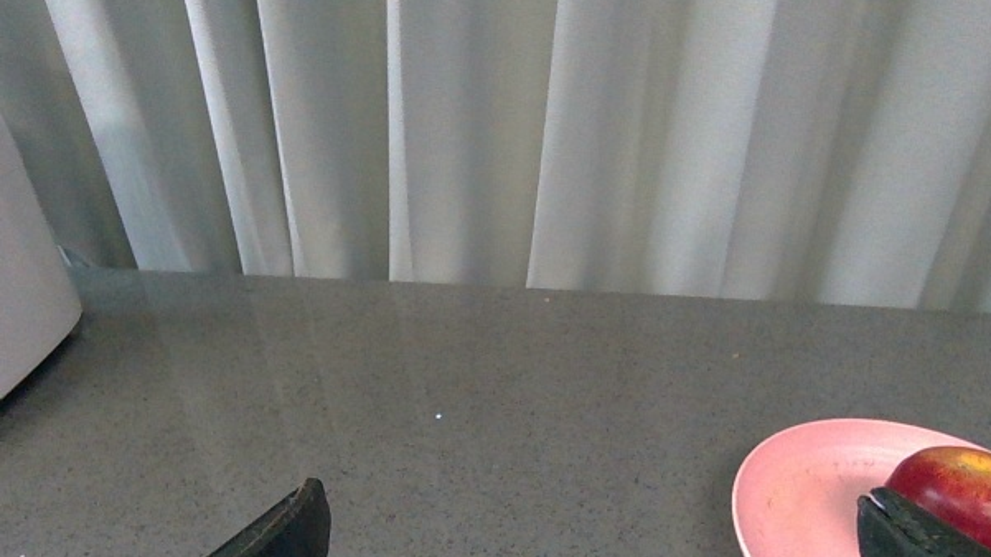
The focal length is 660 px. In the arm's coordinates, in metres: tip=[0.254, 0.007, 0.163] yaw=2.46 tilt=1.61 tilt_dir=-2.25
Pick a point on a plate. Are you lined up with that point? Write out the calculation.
Plate: pixel (800, 482)
Where the gripper would land if lowered straight down: below the image
Error right in the image ~ 0.187 m
Error up in the image ~ 0.286 m
Image right, in the arm's axes = (cos(yaw), sin(yaw)) = (cos(2.46), sin(2.46)) = (-0.777, 0.630)
Image up, in the arm's axes = (-sin(yaw), cos(yaw)) = (-0.630, -0.777)
Move = error right * image right + error up * image up = 0.187 * (-0.777, 0.630) + 0.286 * (-0.630, -0.777) = (-0.325, -0.104) m
New position = tip + move = (0.254, 0.007) + (-0.325, -0.104) = (-0.071, -0.097) m
Distance to move = sqrt((-0.325)**2 + (-0.104)**2) = 0.341 m
Lined up (within 0.02 m)? 0.341 >= 0.02, so no
